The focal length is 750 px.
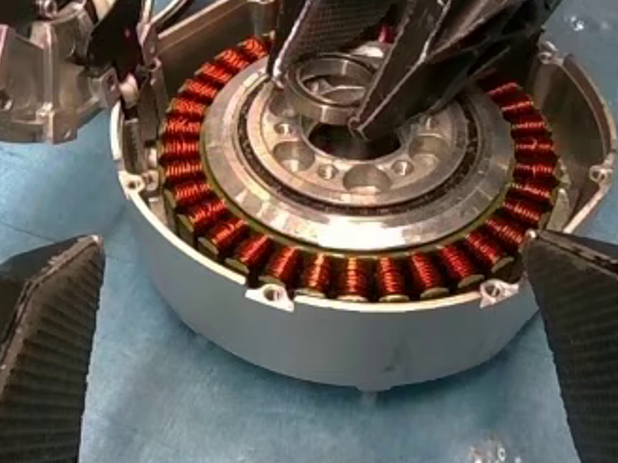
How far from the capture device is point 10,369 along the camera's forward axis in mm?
69

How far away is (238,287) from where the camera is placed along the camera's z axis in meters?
0.118

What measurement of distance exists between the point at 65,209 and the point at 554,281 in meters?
0.108

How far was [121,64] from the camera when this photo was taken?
0.138 metres

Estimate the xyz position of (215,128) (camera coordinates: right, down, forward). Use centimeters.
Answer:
(-1.8, -2.0, 14.5)

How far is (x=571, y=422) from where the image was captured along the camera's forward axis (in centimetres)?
9.8

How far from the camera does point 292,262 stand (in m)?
0.126

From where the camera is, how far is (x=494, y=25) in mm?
129

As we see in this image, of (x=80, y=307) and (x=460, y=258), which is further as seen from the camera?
(x=460, y=258)

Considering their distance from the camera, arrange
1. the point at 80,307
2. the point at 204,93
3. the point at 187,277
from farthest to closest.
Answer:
1. the point at 204,93
2. the point at 187,277
3. the point at 80,307

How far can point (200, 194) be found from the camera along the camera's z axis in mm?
135

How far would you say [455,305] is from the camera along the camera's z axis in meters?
0.117

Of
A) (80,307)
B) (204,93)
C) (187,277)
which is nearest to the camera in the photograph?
(80,307)

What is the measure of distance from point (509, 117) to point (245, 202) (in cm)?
5.6

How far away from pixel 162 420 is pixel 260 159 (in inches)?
1.99

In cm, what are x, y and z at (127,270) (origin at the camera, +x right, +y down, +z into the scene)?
(-3.8, 0.8, 15.5)

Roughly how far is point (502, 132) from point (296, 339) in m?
0.058

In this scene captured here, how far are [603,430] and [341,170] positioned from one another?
0.065 metres

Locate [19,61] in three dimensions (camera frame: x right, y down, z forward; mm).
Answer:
(-45, -27, 113)

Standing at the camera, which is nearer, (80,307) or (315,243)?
(80,307)

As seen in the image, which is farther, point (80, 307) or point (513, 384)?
point (513, 384)

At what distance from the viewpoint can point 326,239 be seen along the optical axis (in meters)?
0.128

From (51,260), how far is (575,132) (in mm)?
105
